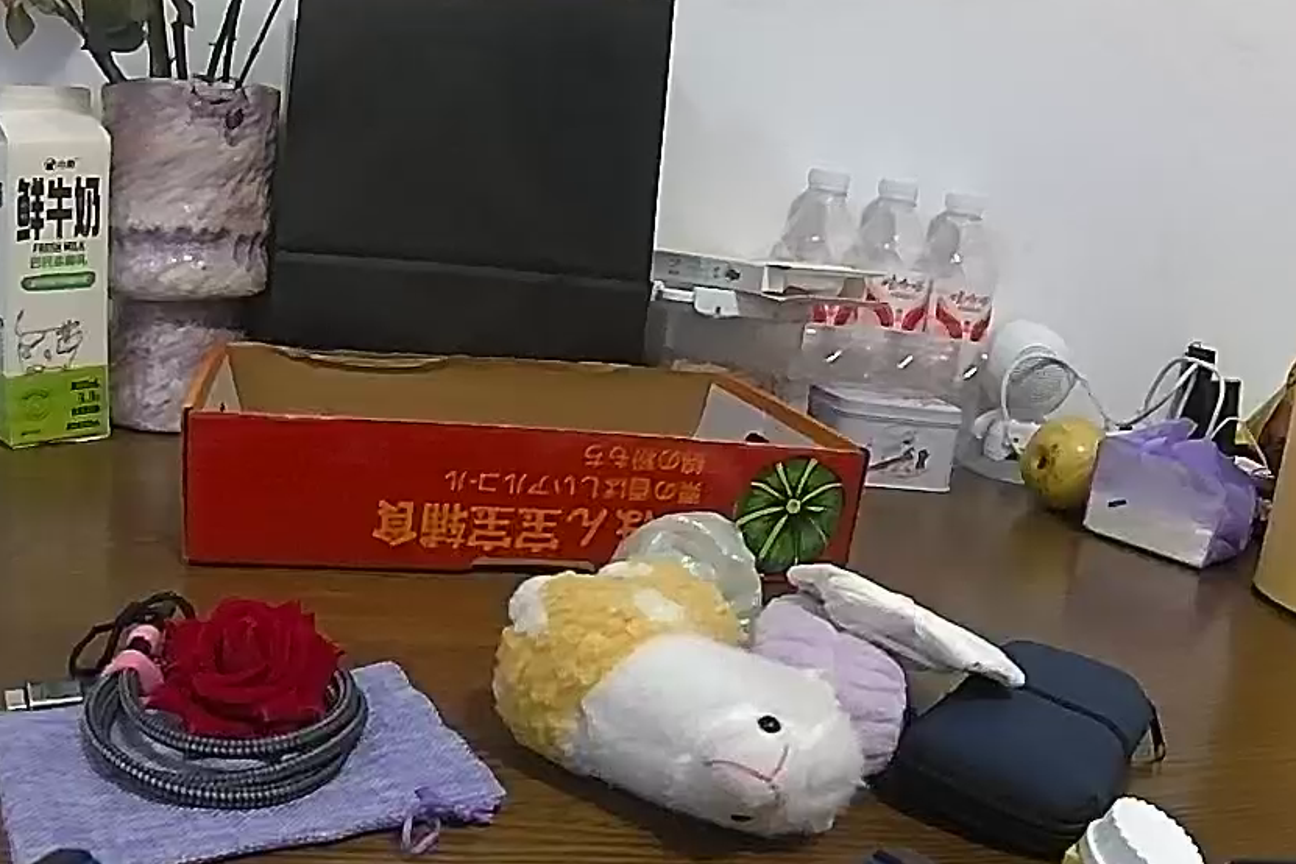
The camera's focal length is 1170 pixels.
Poking the red rose @ 251,668 so it drifts toward the navy pouch: right or left side, as the camera sees it?
a) right
b) left
-> b
Suppose this photo were printed on window glass so it reads correctly from indoors. Seen from outdoors, is the red rose @ 251,668 to the right or left of the navy pouch?
a) left
b) right
-> b
